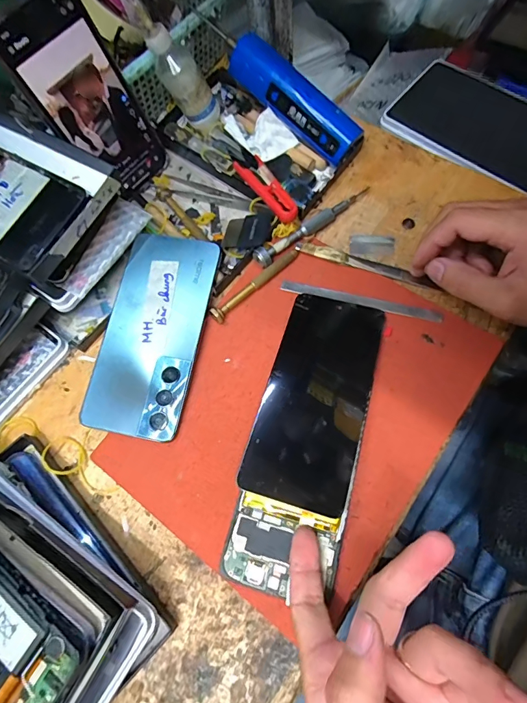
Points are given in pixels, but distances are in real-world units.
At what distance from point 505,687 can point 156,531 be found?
0.21 m

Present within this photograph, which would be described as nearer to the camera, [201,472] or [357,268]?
[201,472]

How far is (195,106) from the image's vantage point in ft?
1.24

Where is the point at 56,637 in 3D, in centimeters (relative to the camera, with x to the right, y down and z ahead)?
(-10.6, 14.5, 21.0)

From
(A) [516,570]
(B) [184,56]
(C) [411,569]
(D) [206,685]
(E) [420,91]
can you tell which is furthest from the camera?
(E) [420,91]

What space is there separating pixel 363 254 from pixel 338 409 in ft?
2.59

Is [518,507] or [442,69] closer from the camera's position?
[518,507]

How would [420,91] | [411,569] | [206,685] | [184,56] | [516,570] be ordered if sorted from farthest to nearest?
[420,91] → [184,56] → [516,570] → [206,685] → [411,569]

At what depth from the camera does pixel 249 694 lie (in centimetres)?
25.3

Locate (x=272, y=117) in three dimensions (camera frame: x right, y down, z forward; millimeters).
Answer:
(8, -213, 378)

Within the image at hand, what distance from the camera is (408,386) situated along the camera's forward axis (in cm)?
31.0

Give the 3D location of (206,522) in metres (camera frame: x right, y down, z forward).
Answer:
(-0.039, 0.119, 0.287)

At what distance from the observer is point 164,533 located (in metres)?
0.29

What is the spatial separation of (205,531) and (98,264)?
0.696 ft

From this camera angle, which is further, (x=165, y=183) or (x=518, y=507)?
(x=165, y=183)

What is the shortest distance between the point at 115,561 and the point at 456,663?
0.667 ft

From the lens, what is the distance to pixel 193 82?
365mm

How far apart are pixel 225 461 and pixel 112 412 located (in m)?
0.09

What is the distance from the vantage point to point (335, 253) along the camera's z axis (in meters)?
0.35

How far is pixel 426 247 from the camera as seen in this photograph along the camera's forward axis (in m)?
0.31

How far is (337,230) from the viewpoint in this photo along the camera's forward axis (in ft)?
1.20

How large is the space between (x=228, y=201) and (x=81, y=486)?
26.7 cm

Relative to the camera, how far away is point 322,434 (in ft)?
4.57
